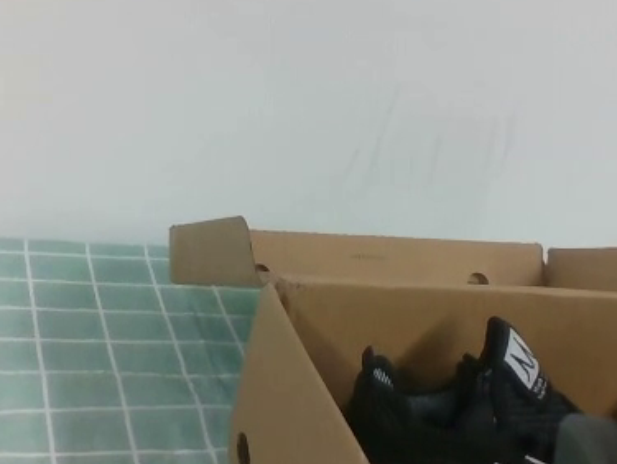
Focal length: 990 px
please estimate depth for the white wall at x=232, y=35 695 millimeters.
I want to know how far pixel x=384, y=88 is from the camera. 753 millimeters.
Can you tell how far the shoe at x=461, y=422 is from the camera? 523 millimeters.
Is the gap between the camera and pixel x=273, y=295 smaller than 840 millimeters? Write 1 for yes and 0 for no. 1
